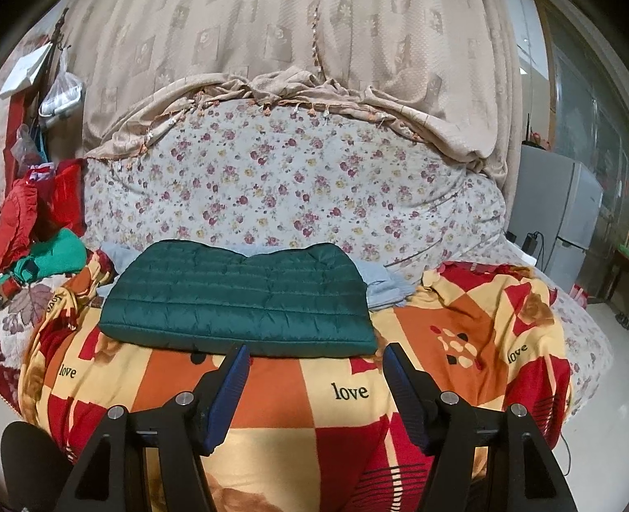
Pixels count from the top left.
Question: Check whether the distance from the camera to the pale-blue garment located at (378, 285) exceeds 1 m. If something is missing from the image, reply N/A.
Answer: No

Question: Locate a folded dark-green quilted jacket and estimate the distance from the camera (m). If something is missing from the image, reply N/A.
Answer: (240, 300), 0.362 m

